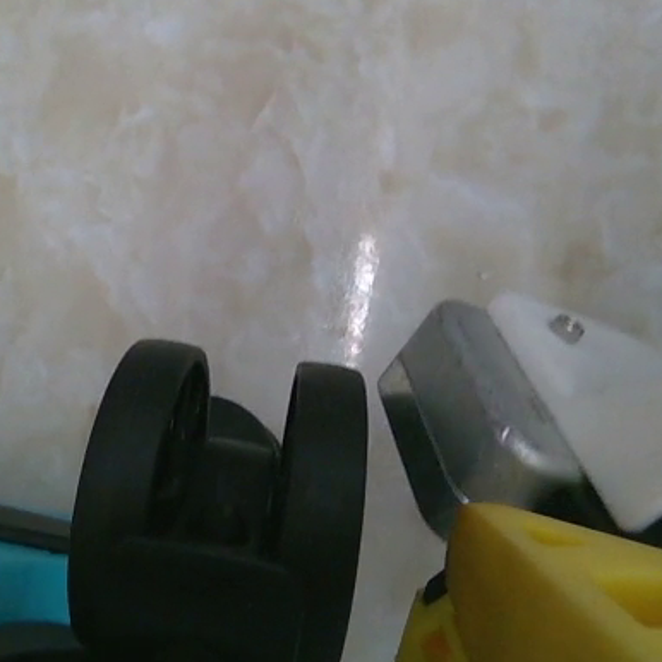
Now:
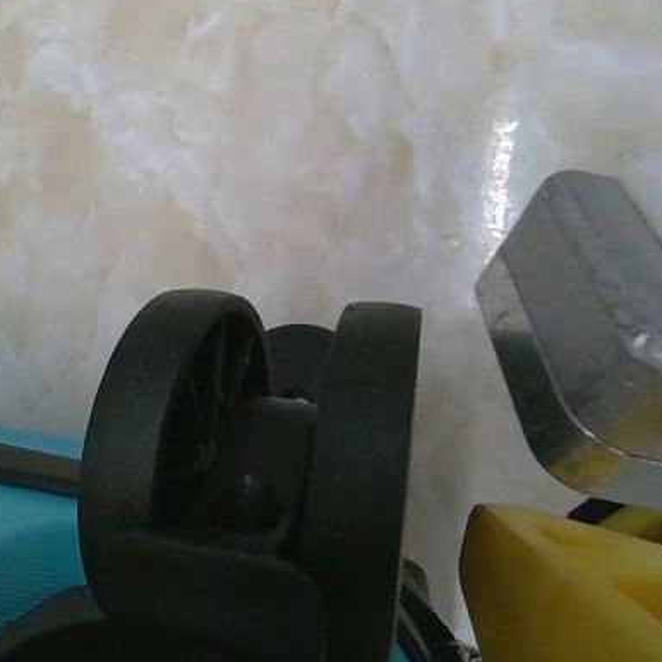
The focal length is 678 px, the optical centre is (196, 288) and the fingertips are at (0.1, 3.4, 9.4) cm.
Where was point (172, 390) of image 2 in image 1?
[166, 420]
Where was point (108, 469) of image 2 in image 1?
[107, 485]
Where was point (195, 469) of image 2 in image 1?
[167, 496]
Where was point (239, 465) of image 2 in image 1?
[210, 491]
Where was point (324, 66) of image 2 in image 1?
[241, 167]
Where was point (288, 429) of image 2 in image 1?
[247, 464]
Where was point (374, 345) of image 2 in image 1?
[334, 393]
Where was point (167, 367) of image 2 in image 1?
[160, 401]
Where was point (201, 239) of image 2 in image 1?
[113, 309]
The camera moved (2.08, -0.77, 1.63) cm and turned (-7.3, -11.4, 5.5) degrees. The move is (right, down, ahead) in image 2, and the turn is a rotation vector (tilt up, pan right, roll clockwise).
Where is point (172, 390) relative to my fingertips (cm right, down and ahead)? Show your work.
Match in image 1: (166, 420)
Lens distortion: small
Without the rotation = (166, 420) rotated by (7.3, 11.4, -5.5) degrees = (310, 329)
Parallax in x = 310 - 172 = 138 px
Pixels from centre = 310 - 196 = 114 px
Depth = (focal length * move right - pixels from centre * move ahead) / parallax = (678 * 2.08 - 114 * 1.63) / 138 = (1410.24 - 185.82) / 138 = 1224.42 / 138 = 8.9 cm
Right of the camera = (x - centre x) * depth / focal length = (172 - 196) * 8.9 / 678 = -0.3 cm
Down from the camera = (y - centre y) * depth / focal length = (390 - 288) * 8.9 / 678 = 1.3 cm
From the fingertips = (right, down, depth) - fingertips = (-0.3, 1.3, 8.9) - (0.1, 3.4, 9.4) = (-0.4, -2.1, -0.5) cm
Between the fingers? no
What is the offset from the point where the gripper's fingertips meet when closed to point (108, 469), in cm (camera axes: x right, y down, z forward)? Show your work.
Match in image 1: (107, 485)
Lens distortion: small
Without the rotation = (107, 485) rotated by (7.3, 11.4, -5.5) degrees = (258, 394)
Parallax in x = 258 - 108 = 150 px
Pixels from centre = 258 - 196 = 62 px
Depth = (focal length * move right - pixels from centre * move ahead) / parallax = (678 * 2.08 - 62 * 1.63) / 150 = (1410.24 - 101.06) / 150 = 1309.18 / 150 = 8.7 cm
Right of the camera = (x - centre x) * depth / focal length = (108 - 196) * 8.7 / 678 = -1.1 cm
Down from the camera = (y - centre y) * depth / focal length = (469 - 288) * 8.7 / 678 = 2.3 cm
From the fingertips = (right, down, depth) - fingertips = (-1.1, 2.3, 8.7) - (0.1, 3.4, 9.4) = (-1.2, -1.1, -0.7) cm
Between the fingers? maybe
